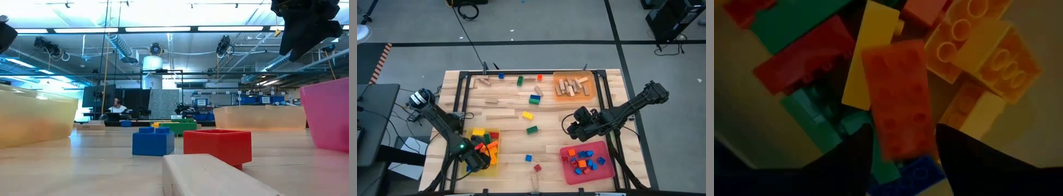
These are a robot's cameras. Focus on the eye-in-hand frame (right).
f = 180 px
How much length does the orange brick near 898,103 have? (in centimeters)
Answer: Probably 6.5cm.
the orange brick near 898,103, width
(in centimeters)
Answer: Maybe 3.2cm.
